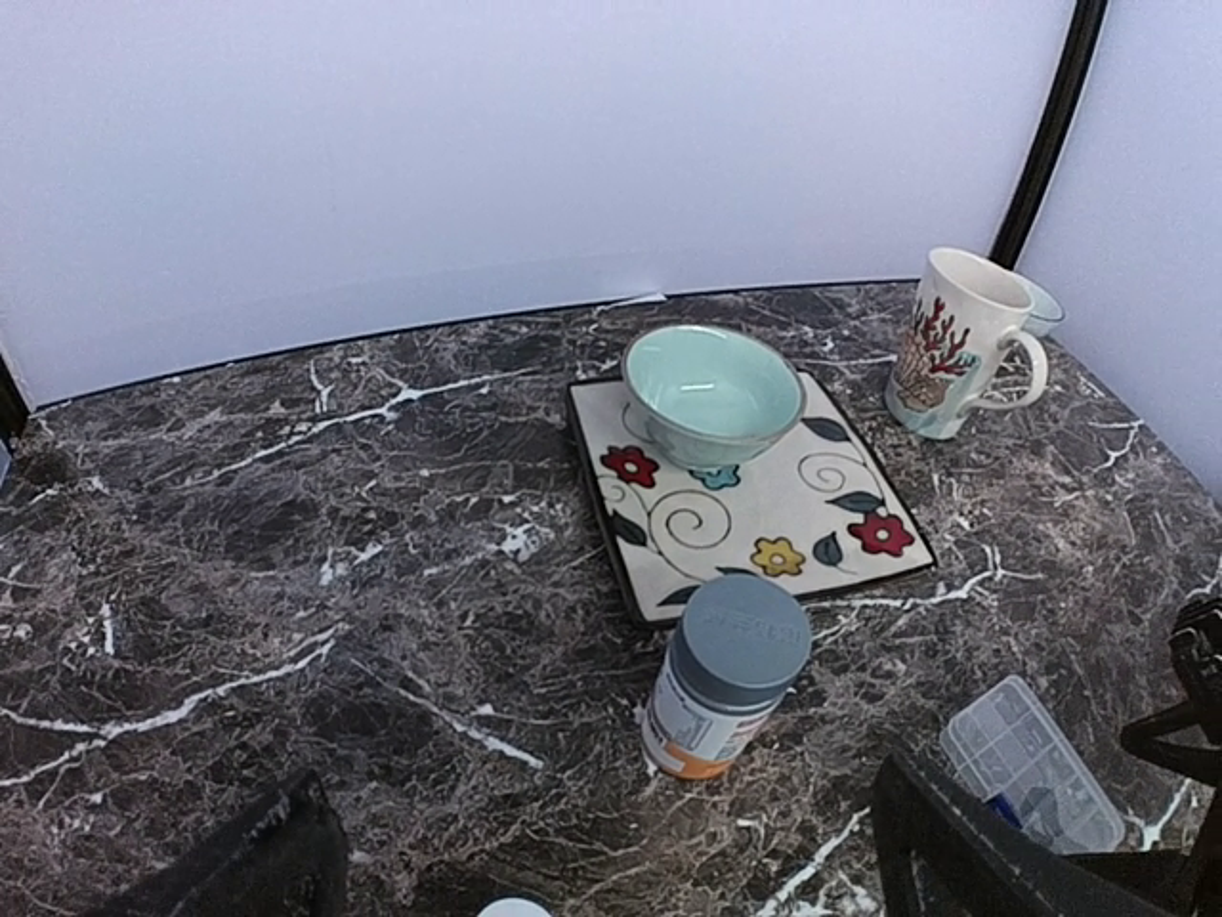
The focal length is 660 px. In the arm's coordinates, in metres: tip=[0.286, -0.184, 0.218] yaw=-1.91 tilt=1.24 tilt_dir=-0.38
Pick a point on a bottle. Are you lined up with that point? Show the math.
Bottle: pixel (739, 640)
Where the gripper would land if lowered straight down: below the picture
Offset right in the picture ≈ 0.061 m
Offset up in the picture ≈ 0.094 m
Picture right, in the arm's axes = (cos(yaw), sin(yaw)) = (cos(-1.91), sin(-1.91)) = (-0.333, -0.943)
Picture up, in the arm's axes = (-sin(yaw), cos(yaw)) = (0.943, -0.333)
Move = offset right × picture right + offset up × picture up = 0.061 × (-0.333, -0.943) + 0.094 × (0.943, -0.333) = (0.068, -0.089) m
New position = tip + move = (0.286, -0.184) + (0.068, -0.089) = (0.354, -0.273) m
Length of the move = √(0.068² + (-0.089)²) = 0.112 m
Lined up (within 0.02 m)? 0.112 ≥ 0.02, so no
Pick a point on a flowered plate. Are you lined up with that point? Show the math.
Flowered plate: pixel (812, 516)
Where the gripper would land if lowered straight down: below the picture
Offset right in the picture ≈ 0.161 m
Offset up in the picture ≈ 0.248 m
Picture right, in the arm's axes = (cos(yaw), sin(yaw)) = (cos(-1.91), sin(-1.91)) = (-0.333, -0.943)
Picture up, in the arm's axes = (-sin(yaw), cos(yaw)) = (0.943, -0.333)
Move = offset right × picture right + offset up × picture up = 0.161 × (-0.333, -0.943) + 0.248 × (0.943, -0.333) = (0.180, -0.234) m
New position = tip + move = (0.286, -0.184) + (0.180, -0.234) = (0.466, -0.418) m
Length of the move = √(0.180² + (-0.234)²) = 0.295 m
Lined up (within 0.02 m)? 0.295 ≥ 0.02, so no
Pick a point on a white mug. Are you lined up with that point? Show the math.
White mug: pixel (974, 306)
Where the gripper would land if lowered straight down: below the picture
Offset right in the picture ≈ 0.280 m
Offset up in the picture ≈ 0.344 m
Picture right, in the arm's axes = (cos(yaw), sin(yaw)) = (cos(-1.91), sin(-1.91)) = (-0.333, -0.943)
Picture up, in the arm's axes = (-sin(yaw), cos(yaw)) = (0.943, -0.333)
Move = offset right × picture right + offset up × picture up = 0.280 × (-0.333, -0.943) + 0.344 × (0.943, -0.333) = (0.231, -0.379) m
New position = tip + move = (0.286, -0.184) + (0.231, -0.379) = (0.517, -0.563) m
Length of the move = √(0.231² + (-0.379)²) = 0.444 m
Lined up (within 0.02 m)? 0.444 ≥ 0.02, so no
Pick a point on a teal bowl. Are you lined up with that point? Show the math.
Teal bowl: pixel (718, 396)
Where the gripper would land if lowered straight down: below the picture
Offset right in the picture ≈ 0.099 m
Offset up in the picture ≈ 0.326 m
Picture right, in the arm's axes = (cos(yaw), sin(yaw)) = (cos(-1.91), sin(-1.91)) = (-0.333, -0.943)
Picture up, in the arm's axes = (-sin(yaw), cos(yaw)) = (0.943, -0.333)
Move = offset right × picture right + offset up × picture up = 0.099 × (-0.333, -0.943) + 0.326 × (0.943, -0.333) = (0.274, -0.202) m
New position = tip + move = (0.286, -0.184) + (0.274, -0.202) = (0.560, -0.386) m
Length of the move = √(0.274² + (-0.202)²) = 0.340 m
Lined up (within 0.02 m)? 0.340 ≥ 0.02, so no
